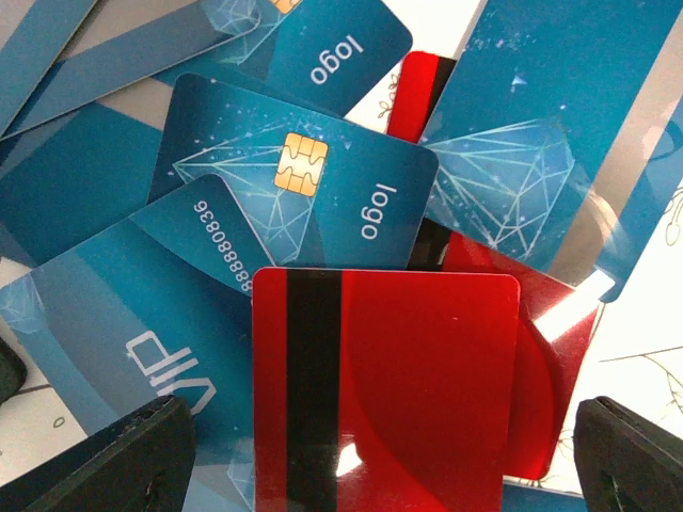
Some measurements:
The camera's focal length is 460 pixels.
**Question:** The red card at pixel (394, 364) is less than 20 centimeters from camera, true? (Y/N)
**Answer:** Y

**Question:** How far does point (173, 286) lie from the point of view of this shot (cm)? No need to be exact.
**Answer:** Around 10 centimeters

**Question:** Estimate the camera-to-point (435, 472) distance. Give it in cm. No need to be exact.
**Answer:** Around 10 centimeters

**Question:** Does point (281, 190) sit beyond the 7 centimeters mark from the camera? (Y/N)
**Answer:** Y

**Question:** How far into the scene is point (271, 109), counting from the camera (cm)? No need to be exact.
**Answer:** Around 9 centimeters

